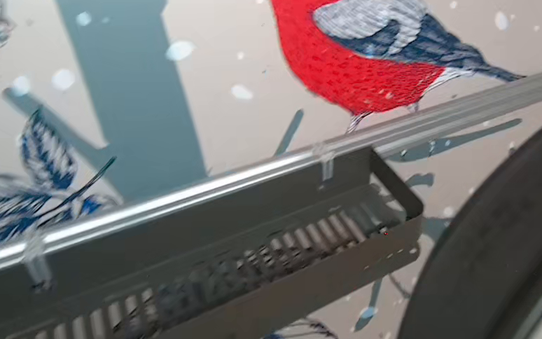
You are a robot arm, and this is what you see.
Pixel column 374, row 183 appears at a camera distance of 57 cm.
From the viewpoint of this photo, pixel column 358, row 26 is 57 cm away.
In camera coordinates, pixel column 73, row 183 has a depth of 53 cm.
